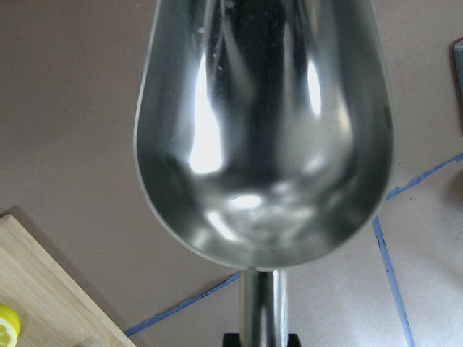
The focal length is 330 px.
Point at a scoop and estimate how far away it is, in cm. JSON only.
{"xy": [264, 128], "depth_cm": 10.8}
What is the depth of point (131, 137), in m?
0.326
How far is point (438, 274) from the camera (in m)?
0.491
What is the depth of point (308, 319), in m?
0.455
